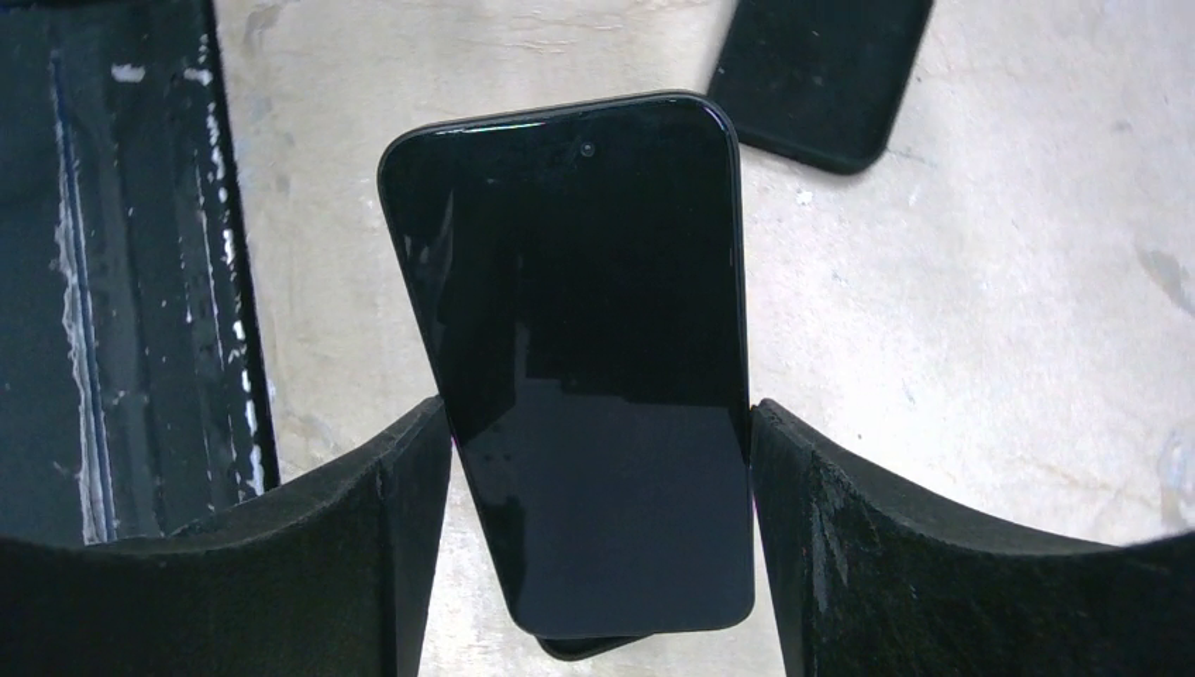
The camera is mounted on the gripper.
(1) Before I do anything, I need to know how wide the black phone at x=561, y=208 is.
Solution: 7.0 centimeters
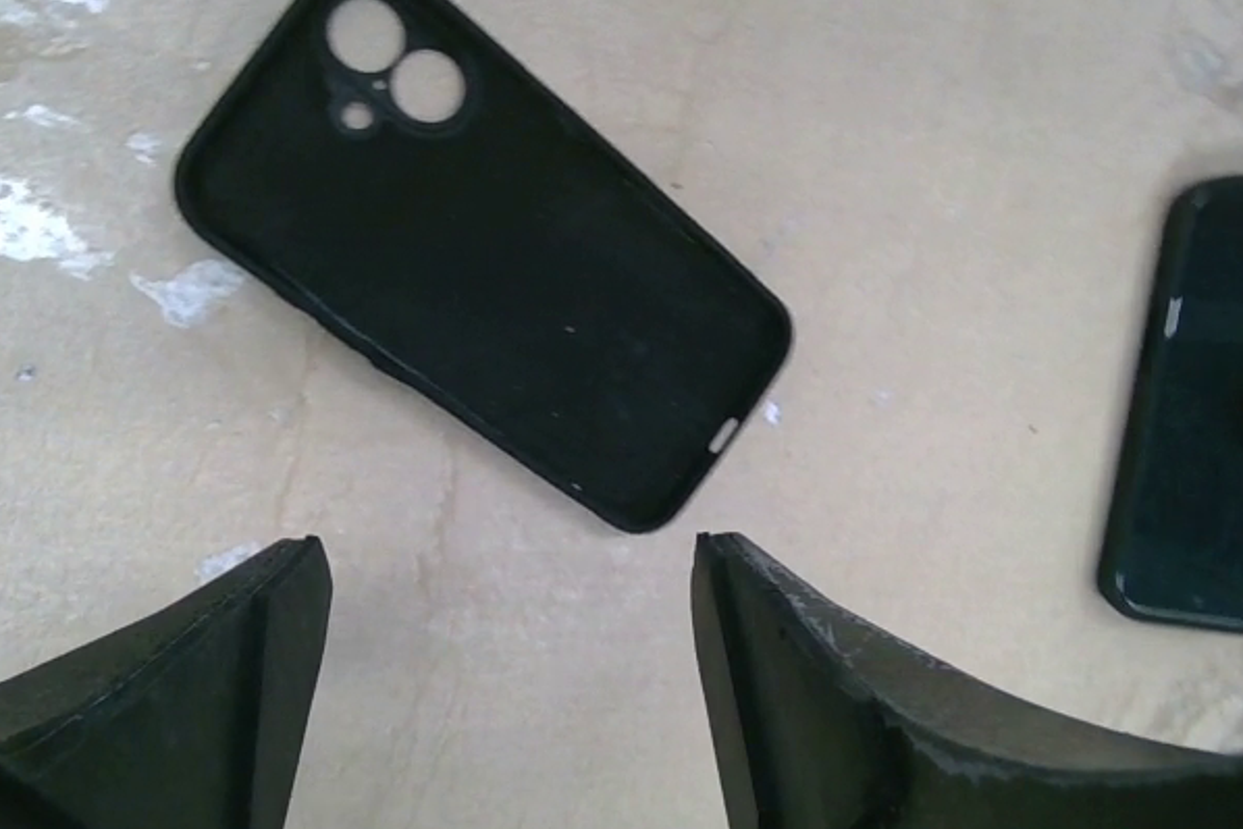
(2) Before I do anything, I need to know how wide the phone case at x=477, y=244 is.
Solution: 7.8 centimeters
